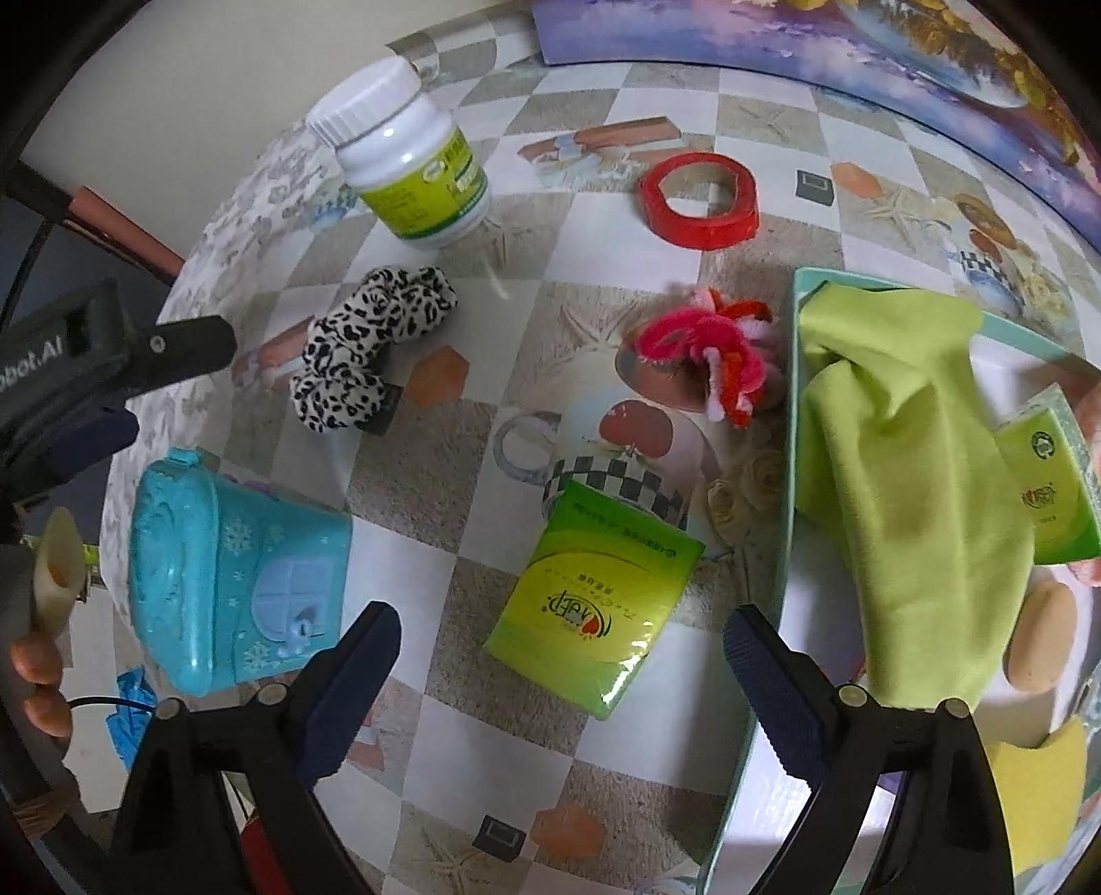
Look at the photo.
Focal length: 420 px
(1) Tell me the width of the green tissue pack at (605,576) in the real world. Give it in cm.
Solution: It measures about 4 centimetres.
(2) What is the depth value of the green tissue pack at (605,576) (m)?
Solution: 0.12 metres, roughly.
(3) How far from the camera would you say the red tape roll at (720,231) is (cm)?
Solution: That's 14 centimetres.
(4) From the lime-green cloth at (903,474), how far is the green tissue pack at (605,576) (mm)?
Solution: Straight line: 95 millimetres.
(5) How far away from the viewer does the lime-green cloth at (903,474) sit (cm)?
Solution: The depth is 9 centimetres.
